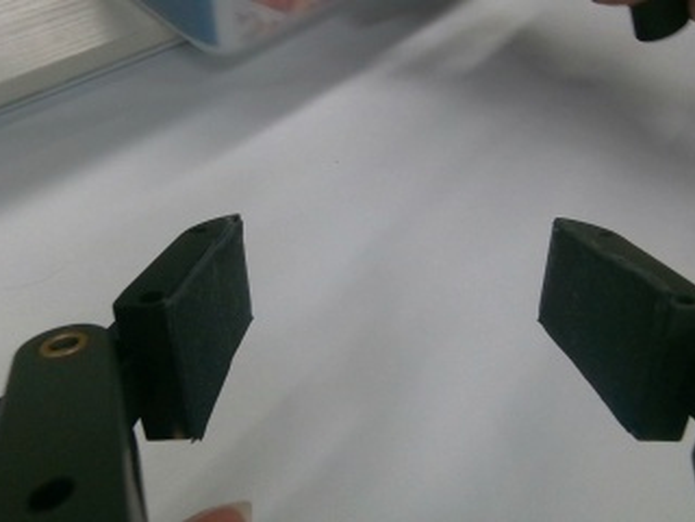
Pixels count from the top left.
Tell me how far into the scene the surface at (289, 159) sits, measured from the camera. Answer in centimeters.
Approximately 20.6 centimeters
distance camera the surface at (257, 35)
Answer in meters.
Approximately 0.222 meters
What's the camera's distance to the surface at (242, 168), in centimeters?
Approximately 20.0 centimeters
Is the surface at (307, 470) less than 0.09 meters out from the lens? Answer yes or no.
No
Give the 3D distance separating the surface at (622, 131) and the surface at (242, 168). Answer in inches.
Approximately 7.9 inches
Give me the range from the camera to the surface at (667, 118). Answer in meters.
Approximately 0.260 meters
